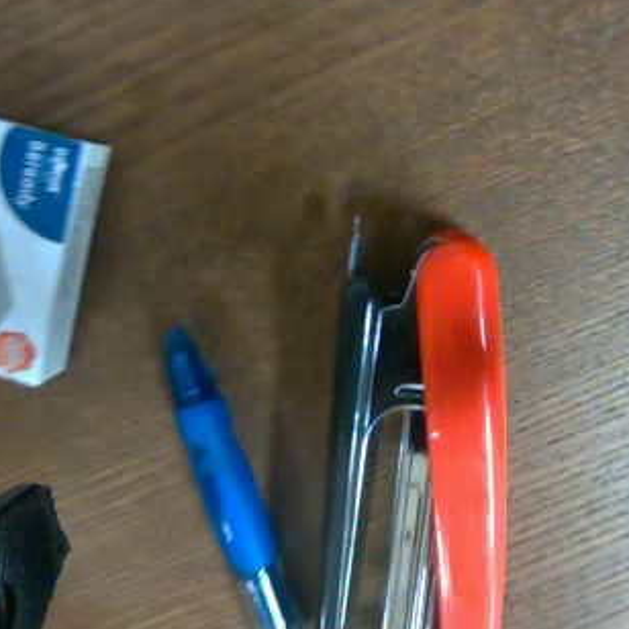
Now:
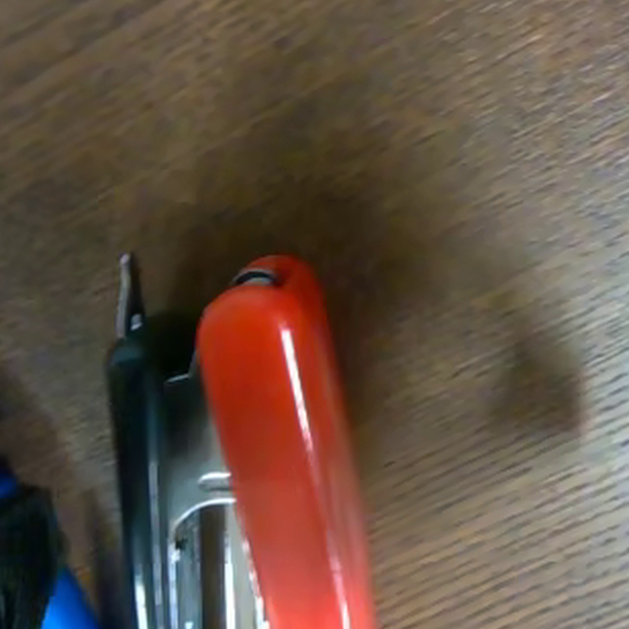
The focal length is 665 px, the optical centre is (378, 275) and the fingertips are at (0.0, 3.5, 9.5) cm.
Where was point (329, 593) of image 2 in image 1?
[484, 495]
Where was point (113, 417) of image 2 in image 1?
[338, 335]
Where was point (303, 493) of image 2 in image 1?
[477, 402]
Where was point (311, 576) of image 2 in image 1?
[474, 473]
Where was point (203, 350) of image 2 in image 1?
[418, 284]
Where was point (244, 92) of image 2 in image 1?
[440, 109]
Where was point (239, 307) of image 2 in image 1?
[450, 251]
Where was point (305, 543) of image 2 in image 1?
[474, 444]
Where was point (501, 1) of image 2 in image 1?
out of view
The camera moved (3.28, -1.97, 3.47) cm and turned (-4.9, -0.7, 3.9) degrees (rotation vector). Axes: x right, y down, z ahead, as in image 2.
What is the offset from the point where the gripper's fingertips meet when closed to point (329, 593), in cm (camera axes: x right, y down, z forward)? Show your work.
In image 1: (484, 495)
Lens distortion: small
Corrected for the turn = (484, 495) rotated by (4.9, 0.7, -3.9) degrees = (502, 426)
Shift in x = 502 - 329 = 173 px
Pixels from centre = 502 - 378 = 124 px
Depth = (focal length * move right - pixels from centre * move ahead) / shift = (665 * 3.28 - 124 * 3.47) / 173 = (2181.2 - 430.28) / 173 = 1750.92 / 173 = 10.1 cm
Right of the camera = (x - centre x) * depth / focal length = (329 - 378) * 10.1 / 665 = -0.7 cm
Down from the camera = (y - centre y) * depth / focal length = (593 - 275) * 10.1 / 665 = 4.8 cm
From the fingertips = (right, down, depth) - fingertips = (-0.7, 4.8, 10.1) - (0.0, 3.5, 9.5) = (-0.7, 1.3, 0.6) cm
Would the fingertips close on that exact spot? maybe
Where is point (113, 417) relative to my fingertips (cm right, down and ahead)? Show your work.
In image 1: (338, 335)
Lens distortion: small
Corrected for the turn = (338, 335) rotated by (4.9, 0.7, -3.9) degrees = (349, 280)
Shift in x = 349 - 113 = 236 px
Pixels from centre = 349 - 378 = -29 px
Depth = (focal length * move right - pixels from centre * move ahead) / shift = (665 * 3.28 - (-29) * 3.47) / 236 = (2181.2 - (-100.63)) / 236 = 2281.83 / 236 = 9.7 cm
Right of the camera = (x - centre x) * depth / focal length = (113 - 378) * 9.7 / 665 = -3.9 cm
Down from the camera = (y - centre y) * depth / focal length = (417 - 275) * 9.7 / 665 = 2.1 cm
From the fingertips = (right, down, depth) - fingertips = (-3.9, 2.1, 9.7) - (0.0, 3.5, 9.5) = (-3.9, -1.4, 0.2) cm
Would the fingertips close on that exact spot? maybe
